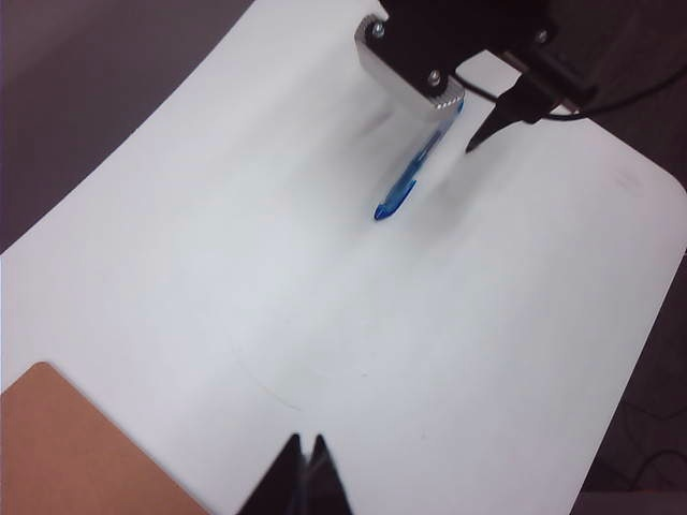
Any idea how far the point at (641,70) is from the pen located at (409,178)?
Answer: 130.3 centimetres
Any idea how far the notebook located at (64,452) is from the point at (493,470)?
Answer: 29.0 centimetres
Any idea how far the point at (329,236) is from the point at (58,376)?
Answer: 21.3 centimetres
